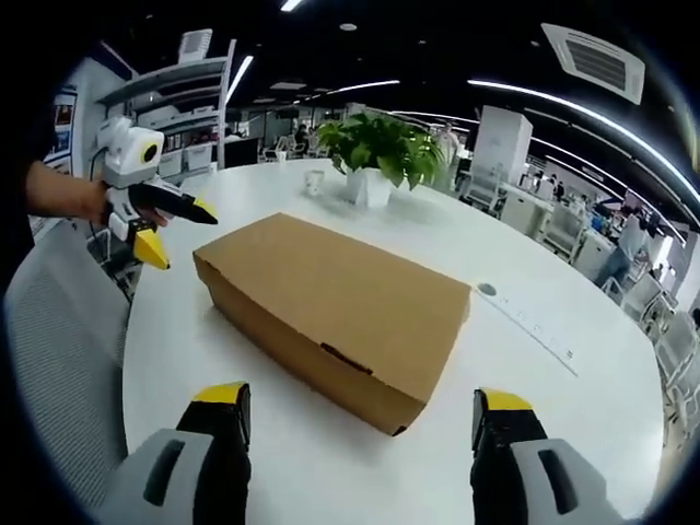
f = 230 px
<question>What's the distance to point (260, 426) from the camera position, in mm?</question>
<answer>The depth is 170 mm.</answer>
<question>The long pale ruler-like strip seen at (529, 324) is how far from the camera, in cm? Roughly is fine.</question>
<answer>It's about 33 cm away.</answer>
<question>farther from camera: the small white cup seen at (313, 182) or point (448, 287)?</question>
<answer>I'd go with the small white cup seen at (313, 182).</answer>
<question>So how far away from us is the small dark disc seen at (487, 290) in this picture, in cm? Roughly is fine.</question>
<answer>Somewhere near 40 cm.</answer>
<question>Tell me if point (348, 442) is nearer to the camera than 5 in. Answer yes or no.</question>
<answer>No.</answer>
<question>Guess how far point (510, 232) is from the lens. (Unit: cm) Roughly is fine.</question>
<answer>75 cm or so.</answer>
